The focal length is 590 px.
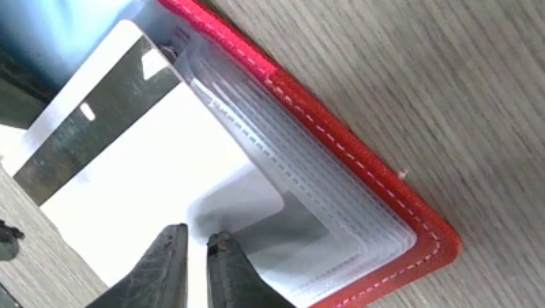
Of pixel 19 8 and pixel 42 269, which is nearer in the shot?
pixel 19 8

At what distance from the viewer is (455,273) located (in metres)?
0.141

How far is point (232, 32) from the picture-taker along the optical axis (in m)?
0.127

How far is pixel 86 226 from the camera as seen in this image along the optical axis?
0.567ft

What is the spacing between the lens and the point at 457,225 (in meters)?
0.134

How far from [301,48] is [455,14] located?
3.1 centimetres

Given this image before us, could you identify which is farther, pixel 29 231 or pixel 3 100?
pixel 29 231

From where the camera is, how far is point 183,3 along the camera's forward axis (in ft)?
0.417

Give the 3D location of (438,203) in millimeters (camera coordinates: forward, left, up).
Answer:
(133, -36, -11)

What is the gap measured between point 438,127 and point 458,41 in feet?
0.061

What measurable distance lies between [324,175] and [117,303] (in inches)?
2.19

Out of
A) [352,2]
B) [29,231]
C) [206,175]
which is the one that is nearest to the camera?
[352,2]

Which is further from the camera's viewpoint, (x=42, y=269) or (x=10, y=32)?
(x=42, y=269)

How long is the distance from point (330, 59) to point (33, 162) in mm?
95

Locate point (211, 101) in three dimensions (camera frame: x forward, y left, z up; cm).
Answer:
(12.7, 1.3, 1.1)

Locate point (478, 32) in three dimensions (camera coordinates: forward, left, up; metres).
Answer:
(0.109, -0.036, 0.021)

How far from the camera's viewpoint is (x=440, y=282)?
14.5 centimetres

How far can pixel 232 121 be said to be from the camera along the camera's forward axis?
126mm

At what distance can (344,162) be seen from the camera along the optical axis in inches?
5.21

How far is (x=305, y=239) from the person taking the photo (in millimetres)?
135

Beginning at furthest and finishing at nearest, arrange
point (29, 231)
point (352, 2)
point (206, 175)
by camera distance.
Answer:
1. point (29, 231)
2. point (206, 175)
3. point (352, 2)

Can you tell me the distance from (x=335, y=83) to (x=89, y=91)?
0.193 ft

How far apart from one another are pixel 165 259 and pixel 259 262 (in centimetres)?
3.4
